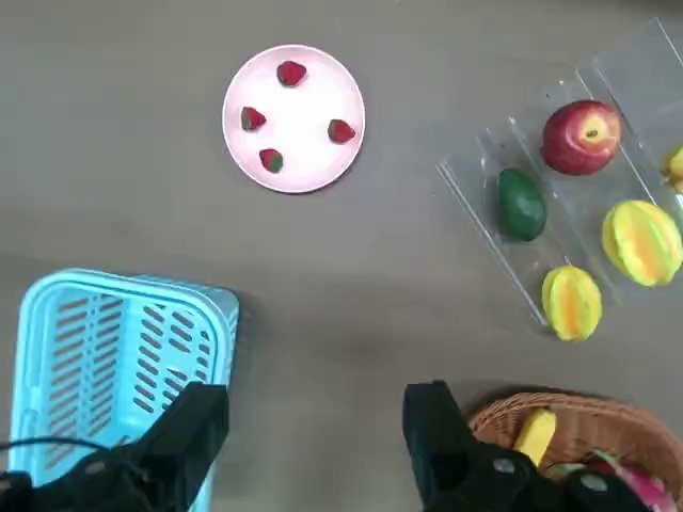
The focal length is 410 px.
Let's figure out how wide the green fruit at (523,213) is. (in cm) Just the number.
5.6
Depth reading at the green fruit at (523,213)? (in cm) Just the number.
52.1
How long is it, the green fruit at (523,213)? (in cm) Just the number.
8.7
